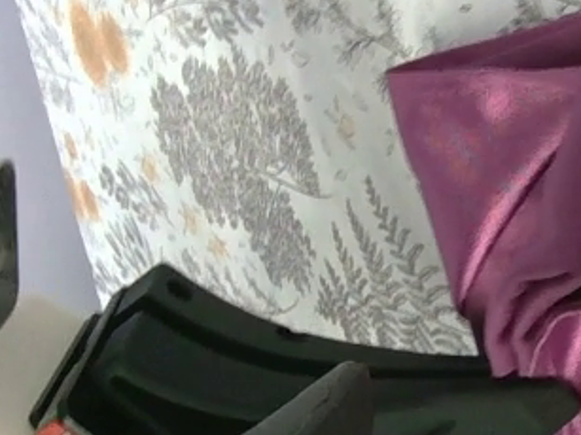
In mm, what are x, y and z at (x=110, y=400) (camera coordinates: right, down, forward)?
(-39, 42, 200)

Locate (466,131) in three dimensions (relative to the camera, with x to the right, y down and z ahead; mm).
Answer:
(45, -22, 209)

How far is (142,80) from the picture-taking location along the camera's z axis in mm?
446

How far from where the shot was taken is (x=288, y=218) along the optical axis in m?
0.36

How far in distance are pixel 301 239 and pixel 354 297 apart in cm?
3.9

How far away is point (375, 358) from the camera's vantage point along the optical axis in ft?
0.74

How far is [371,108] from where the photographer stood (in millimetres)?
277

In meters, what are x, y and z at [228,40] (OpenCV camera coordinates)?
(-0.022, -0.070, 0.350)

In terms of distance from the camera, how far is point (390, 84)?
0.764ft

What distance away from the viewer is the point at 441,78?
0.702 ft

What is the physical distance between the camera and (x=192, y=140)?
419 millimetres

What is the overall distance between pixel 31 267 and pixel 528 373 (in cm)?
55.0

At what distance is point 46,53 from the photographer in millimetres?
572

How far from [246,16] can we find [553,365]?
18.8cm

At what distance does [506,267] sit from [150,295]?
9.1cm

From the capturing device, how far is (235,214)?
40.2 cm

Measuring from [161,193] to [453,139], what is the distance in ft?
0.94
